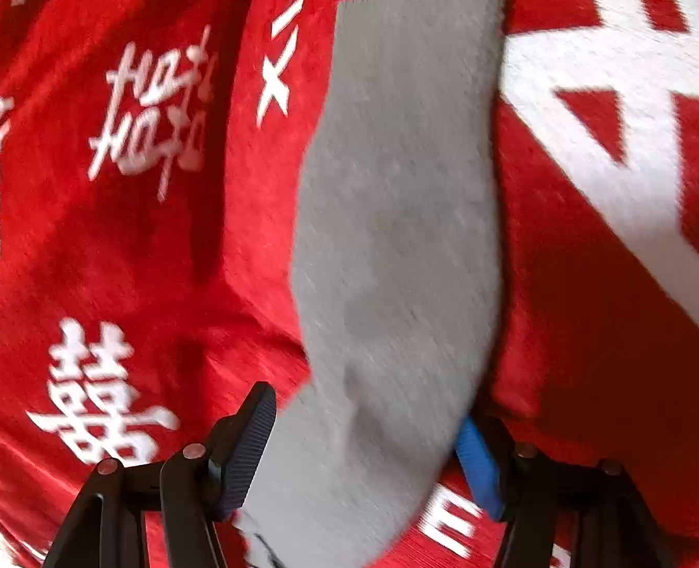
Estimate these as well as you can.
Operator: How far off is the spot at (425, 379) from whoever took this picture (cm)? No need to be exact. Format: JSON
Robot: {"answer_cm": 11}
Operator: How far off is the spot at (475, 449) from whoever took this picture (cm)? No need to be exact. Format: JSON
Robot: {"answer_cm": 8}
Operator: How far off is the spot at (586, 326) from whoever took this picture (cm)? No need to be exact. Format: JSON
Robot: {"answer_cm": 8}
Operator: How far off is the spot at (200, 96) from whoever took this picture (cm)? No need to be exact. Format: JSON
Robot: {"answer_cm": 25}
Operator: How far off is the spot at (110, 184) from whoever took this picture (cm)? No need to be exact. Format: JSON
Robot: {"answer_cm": 24}
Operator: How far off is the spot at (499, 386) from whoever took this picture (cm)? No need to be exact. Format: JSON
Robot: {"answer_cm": 10}
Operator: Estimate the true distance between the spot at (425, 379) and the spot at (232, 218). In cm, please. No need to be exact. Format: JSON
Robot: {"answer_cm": 24}
